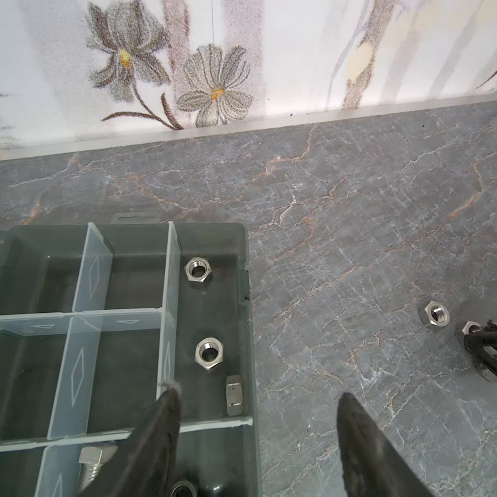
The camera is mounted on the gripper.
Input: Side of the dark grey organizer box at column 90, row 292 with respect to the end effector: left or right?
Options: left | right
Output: left
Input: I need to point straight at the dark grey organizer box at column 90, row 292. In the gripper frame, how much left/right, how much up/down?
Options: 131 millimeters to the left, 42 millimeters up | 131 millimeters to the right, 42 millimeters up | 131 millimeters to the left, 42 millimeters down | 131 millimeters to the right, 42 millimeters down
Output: 131 millimeters to the left, 42 millimeters down
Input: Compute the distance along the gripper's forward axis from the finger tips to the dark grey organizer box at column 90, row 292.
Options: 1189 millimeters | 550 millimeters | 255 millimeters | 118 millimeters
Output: 118 millimeters
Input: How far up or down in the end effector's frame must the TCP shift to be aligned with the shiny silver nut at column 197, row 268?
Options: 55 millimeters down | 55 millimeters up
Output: 55 millimeters down
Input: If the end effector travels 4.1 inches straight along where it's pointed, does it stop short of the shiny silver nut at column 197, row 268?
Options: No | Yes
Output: Yes
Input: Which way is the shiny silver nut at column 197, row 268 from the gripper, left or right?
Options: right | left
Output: left
